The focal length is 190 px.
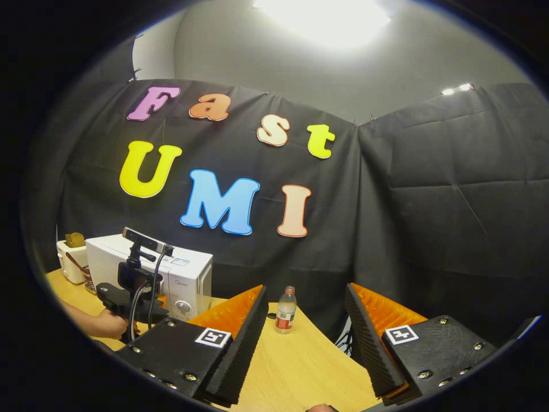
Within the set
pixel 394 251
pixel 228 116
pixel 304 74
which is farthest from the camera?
pixel 304 74

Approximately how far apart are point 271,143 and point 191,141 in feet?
1.369

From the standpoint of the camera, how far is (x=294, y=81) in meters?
1.346

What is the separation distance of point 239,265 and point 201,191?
0.427m

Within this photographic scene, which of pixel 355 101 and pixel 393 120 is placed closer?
pixel 393 120

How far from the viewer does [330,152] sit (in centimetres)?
99.8

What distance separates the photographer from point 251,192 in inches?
34.06

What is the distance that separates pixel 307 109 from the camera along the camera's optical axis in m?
1.015

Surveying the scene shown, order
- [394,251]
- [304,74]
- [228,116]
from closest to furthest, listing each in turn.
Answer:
[394,251] < [228,116] < [304,74]

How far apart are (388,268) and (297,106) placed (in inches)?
45.70

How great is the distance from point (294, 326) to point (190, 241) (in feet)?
1.965

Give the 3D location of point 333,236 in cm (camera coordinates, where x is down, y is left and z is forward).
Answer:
(18.1, -30.6, 91.0)

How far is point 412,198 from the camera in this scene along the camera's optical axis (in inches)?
24.95

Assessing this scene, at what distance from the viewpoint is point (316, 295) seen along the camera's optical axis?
0.863m

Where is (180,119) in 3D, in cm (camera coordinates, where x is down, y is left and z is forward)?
(-51.9, 52.7, 80.2)

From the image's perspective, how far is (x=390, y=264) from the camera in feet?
2.236

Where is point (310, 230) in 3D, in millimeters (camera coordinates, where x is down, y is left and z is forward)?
(143, -183, 917)

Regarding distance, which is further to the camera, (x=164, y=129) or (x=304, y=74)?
(x=304, y=74)

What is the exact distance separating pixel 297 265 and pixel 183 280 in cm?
61.6

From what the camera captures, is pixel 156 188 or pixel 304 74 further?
pixel 304 74

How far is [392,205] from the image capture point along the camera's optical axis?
0.737 m

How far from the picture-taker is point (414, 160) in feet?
2.108

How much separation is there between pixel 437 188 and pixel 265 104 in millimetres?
1035
